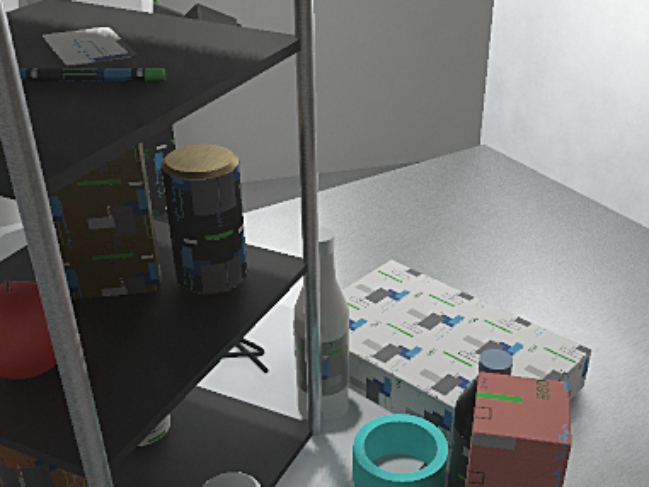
Operator: Could you estimate how much farther the spot at (450, 477) is from the camera than the spot at (51, 160)? Report lengths in centimetres.
Robot: 30.1 cm
Operator: Could you estimate how much farther the spot at (574, 435) is from the camera than the card seen at (89, 46)? Report lengths in centimetres.
Robot: 23.7 cm
Operator: Could you estimate how much farther the spot at (319, 375) is from the camera than the spot at (67, 435)? Report lengths in centimetres.
Robot: 27.3 cm
Operator: Could you estimate how much farther the spot at (283, 390) is from the camera than the spot at (118, 210)? Report lengths in centimetres.
Robot: 26.7 cm
Operator: I need the actual distance from the card seen at (89, 46) to the spot at (450, 477), not the on-screen one. Report lengths in centimetres.
Robot: 50.6 cm
Operator: Determine the distance from the spot at (283, 390) to the spot at (574, 435). Report lengths in centimetres.
Robot: 34.4 cm
Operator: How far are the spot at (118, 210) and the spot at (51, 160) from each other? Report lengths in centimetres.
Robot: 22.9 cm
